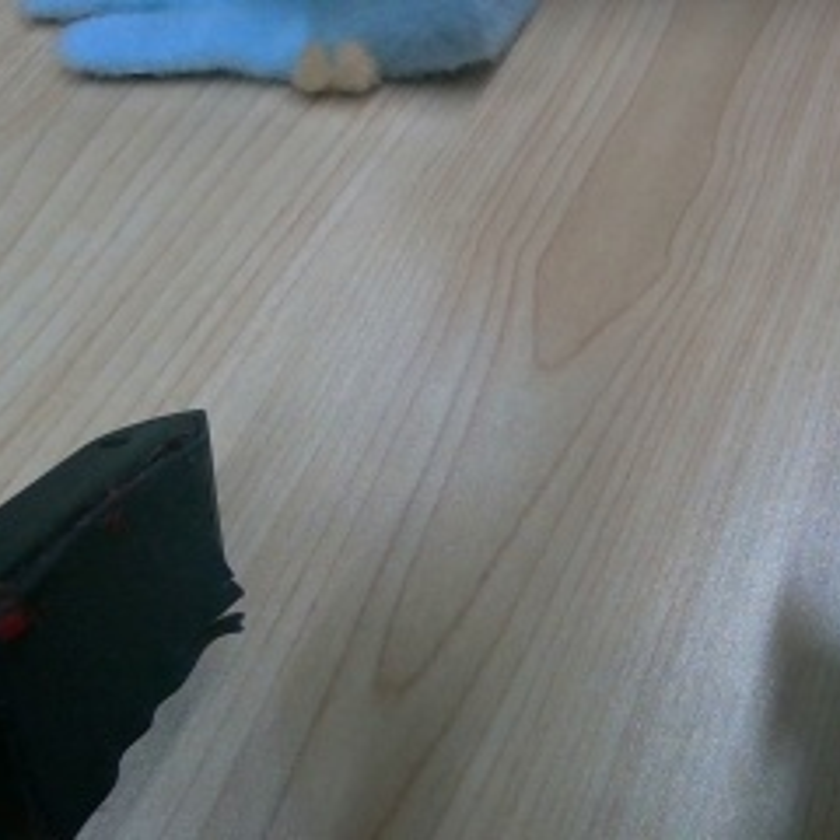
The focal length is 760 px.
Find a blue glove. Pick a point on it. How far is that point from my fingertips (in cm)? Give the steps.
Where the fingertips would meet: at (579, 464), depth ≈ 11.2 cm
Blue glove: at (278, 36), depth ≈ 16.5 cm
Forward = object depth - fingertip depth = 16.5 - 11.2 = 5.3 cm
Right of the fingertips ≈ -6.1 cm
Down from the fingertips ≈ -9.0 cm
Straight-line distance = √(forward² + right² + down²) = √(5.3² + (-6.1)² + (-9.0)²) = 12.1 cm
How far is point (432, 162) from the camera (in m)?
0.159
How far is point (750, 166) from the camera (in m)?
0.156
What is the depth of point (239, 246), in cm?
14.8
